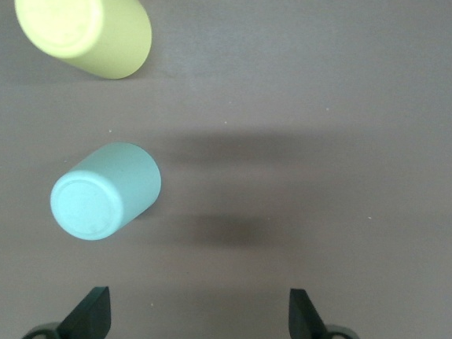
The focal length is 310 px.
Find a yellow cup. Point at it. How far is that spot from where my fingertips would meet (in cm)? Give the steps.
Where the fingertips would meet: at (202, 296), depth ≈ 16.4 cm
Yellow cup: at (99, 34), depth ≈ 19.6 cm
Ahead = object depth - fingertip depth = 19.6 - 16.4 = 3.2 cm
Right of the fingertips ≈ -6.9 cm
Down from the fingertips ≈ -15.8 cm
Straight-line distance = sqrt(ahead^2 + right^2 + down^2) = sqrt(3.2^2 + (-6.9)^2 + (-15.8)^2) = 17.5 cm
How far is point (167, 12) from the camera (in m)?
0.260
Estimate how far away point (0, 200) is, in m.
0.315
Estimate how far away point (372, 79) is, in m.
0.268
